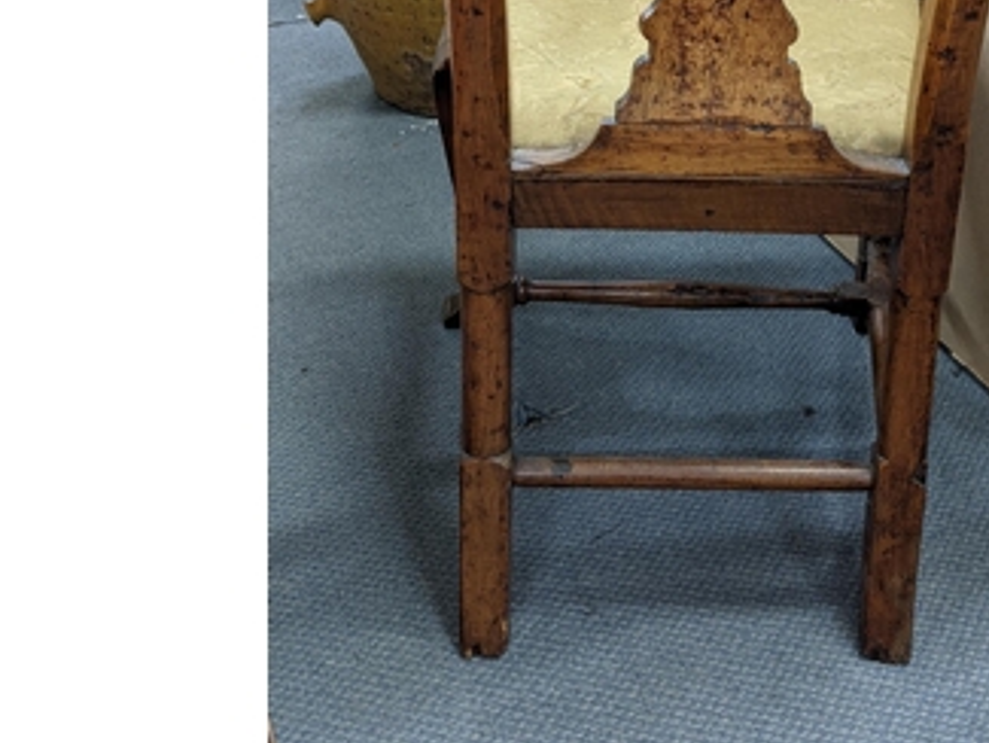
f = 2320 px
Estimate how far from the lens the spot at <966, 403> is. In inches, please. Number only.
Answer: 94.8
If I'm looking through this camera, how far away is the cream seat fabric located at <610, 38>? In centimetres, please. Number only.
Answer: 200.2
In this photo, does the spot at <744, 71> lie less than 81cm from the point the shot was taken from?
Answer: no
